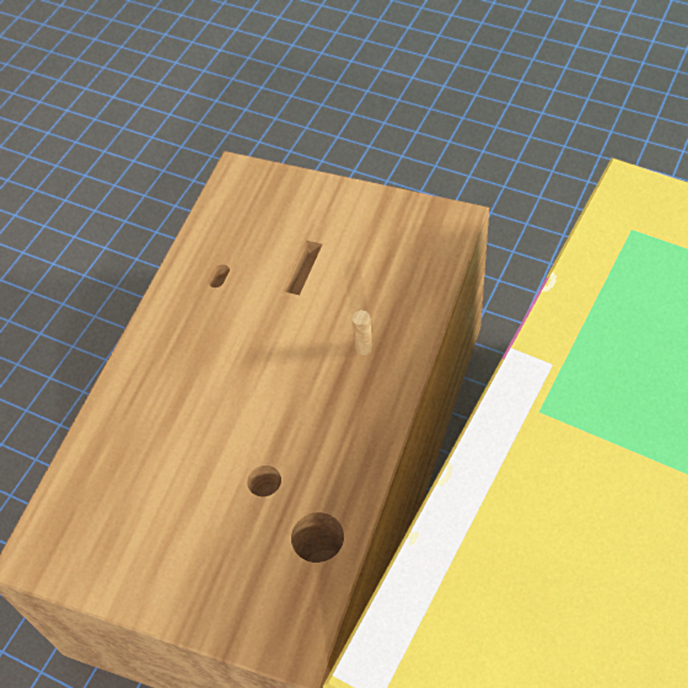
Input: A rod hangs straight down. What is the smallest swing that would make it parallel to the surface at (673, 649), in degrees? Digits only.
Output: 90
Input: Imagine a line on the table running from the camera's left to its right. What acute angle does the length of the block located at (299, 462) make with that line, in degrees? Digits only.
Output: 71
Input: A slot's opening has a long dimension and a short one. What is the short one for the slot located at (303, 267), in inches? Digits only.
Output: 0.2
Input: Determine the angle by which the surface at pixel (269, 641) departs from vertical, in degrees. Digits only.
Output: 90
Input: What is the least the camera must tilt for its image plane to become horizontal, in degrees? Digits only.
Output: 34
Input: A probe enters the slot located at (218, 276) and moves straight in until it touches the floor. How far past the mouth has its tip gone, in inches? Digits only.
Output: 0.2
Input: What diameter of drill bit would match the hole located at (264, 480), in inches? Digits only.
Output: 0.3
